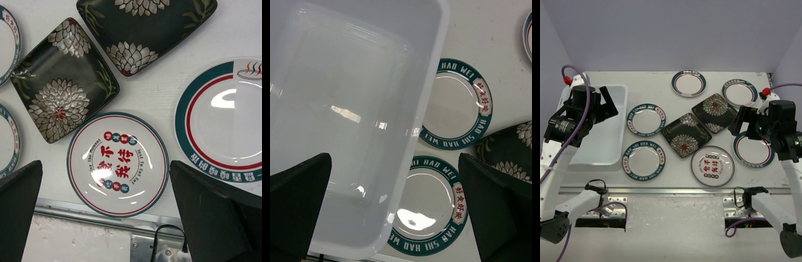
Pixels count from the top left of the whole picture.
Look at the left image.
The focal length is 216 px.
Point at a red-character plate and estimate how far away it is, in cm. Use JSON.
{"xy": [116, 164], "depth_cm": 41.7}
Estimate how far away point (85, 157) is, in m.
0.44
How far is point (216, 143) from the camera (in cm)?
36.2
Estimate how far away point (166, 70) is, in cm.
38.7
